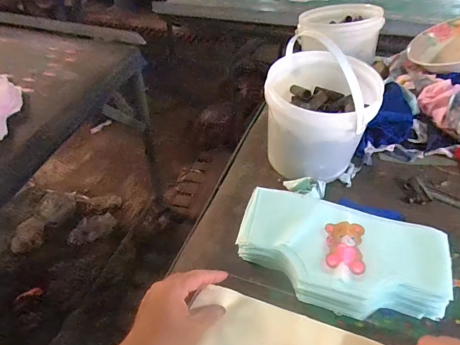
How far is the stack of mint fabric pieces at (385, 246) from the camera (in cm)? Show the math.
Endpoints: (237, 233), (453, 288)
Real size ≈ 33.2 cm
Size in pixels = sqrt((453 - 237)^2 + (288 - 233)^2) = 223 px
Focal length ≈ 340 px
Depth = focal length * real size / size in pixels = 340 * 33.2 / 223 = 50.6 cm
